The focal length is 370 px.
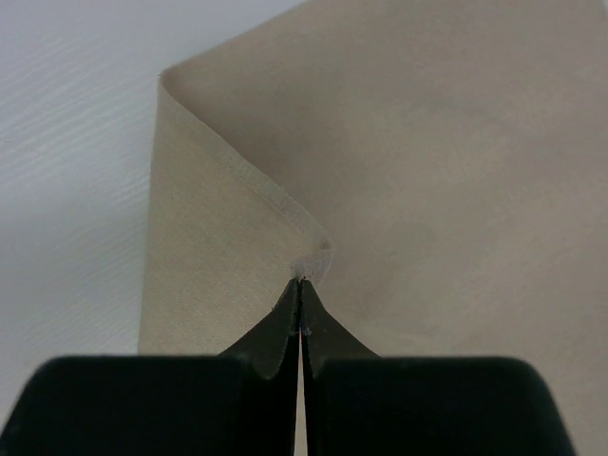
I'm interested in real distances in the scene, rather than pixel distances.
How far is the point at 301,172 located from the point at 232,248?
6.7 centimetres

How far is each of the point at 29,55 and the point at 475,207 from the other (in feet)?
0.99

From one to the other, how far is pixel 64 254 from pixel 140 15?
0.15 m

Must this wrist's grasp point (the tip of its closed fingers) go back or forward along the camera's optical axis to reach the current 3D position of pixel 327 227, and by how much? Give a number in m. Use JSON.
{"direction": "forward", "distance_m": 0.099}

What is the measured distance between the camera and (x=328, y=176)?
24.8 centimetres

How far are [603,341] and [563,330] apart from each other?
1.39 inches

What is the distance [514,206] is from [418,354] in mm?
127

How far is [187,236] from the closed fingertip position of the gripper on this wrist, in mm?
109

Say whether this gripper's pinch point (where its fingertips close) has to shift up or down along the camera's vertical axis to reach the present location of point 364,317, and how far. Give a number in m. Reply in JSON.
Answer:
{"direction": "down", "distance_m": 0.040}

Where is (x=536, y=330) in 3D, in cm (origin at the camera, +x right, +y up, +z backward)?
(17.2, -7.4, -27.1)

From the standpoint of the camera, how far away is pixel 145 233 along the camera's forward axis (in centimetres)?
23.2

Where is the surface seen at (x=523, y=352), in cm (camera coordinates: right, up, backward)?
(16.3, -9.1, -27.0)

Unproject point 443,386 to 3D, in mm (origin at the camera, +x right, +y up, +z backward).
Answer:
(12, -13, -31)

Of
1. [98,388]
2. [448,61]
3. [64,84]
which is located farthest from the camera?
[448,61]

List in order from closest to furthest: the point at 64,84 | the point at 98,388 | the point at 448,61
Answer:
the point at 98,388
the point at 64,84
the point at 448,61

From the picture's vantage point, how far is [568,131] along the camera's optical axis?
10.71 inches

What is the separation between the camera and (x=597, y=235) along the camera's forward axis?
277 millimetres

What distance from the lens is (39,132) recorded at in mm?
222

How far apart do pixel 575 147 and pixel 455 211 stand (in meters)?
0.11

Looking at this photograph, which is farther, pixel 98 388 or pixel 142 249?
pixel 142 249

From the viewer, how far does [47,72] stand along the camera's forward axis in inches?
8.76

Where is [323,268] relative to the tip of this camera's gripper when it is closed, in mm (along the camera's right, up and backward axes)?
(16, -5, -97)

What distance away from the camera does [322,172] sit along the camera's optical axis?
9.74 inches

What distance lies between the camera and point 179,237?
23.1cm

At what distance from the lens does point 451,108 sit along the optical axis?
259 millimetres

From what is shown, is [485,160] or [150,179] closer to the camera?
[150,179]

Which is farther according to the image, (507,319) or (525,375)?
(507,319)
